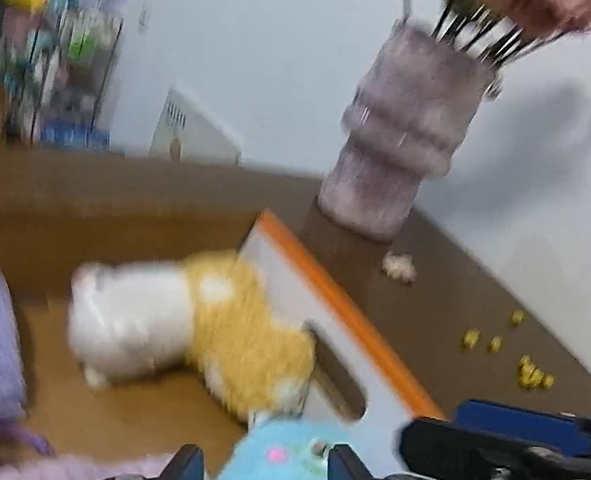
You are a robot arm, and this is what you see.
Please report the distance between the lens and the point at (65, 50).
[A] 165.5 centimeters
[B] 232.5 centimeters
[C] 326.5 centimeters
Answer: [A]
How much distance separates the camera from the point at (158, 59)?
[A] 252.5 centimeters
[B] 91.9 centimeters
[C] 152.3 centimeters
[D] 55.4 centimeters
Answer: [C]
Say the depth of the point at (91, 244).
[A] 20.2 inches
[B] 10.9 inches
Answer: [B]
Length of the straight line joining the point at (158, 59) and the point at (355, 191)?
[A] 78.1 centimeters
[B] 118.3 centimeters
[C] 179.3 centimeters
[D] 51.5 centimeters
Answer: [B]
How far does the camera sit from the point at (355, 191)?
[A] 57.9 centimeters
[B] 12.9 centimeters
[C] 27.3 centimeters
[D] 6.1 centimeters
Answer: [A]
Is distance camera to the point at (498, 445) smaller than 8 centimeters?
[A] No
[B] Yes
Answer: [A]
